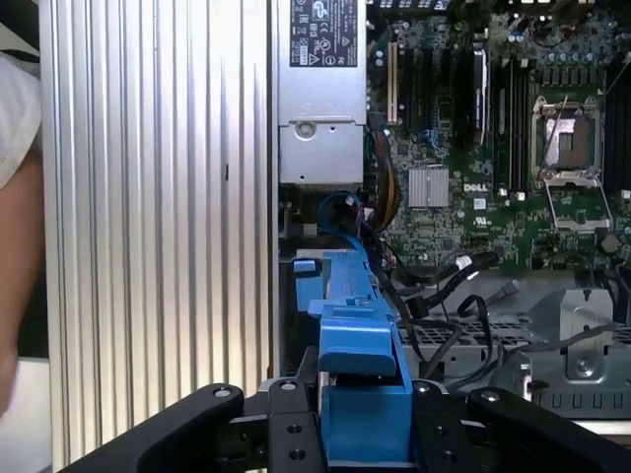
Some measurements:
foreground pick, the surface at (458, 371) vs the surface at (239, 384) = the surface at (458, 371)
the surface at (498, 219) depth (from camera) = 435 mm
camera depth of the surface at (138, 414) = 473 mm
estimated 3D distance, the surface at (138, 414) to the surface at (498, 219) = 486 mm
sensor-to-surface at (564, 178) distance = 425 mm
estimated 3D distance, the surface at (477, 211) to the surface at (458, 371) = 179 mm
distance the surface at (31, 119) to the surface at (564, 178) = 642 mm
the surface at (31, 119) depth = 486 mm
